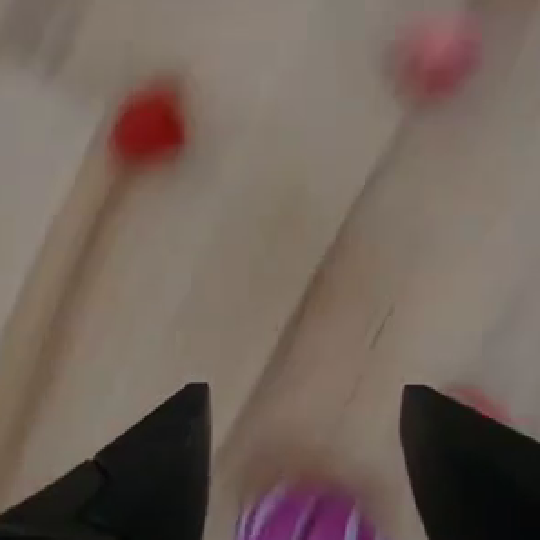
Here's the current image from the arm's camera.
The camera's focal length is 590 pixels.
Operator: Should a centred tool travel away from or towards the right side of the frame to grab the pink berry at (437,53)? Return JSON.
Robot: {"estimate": "towards"}
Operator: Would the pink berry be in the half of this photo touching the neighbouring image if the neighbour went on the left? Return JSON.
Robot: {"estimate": "no"}
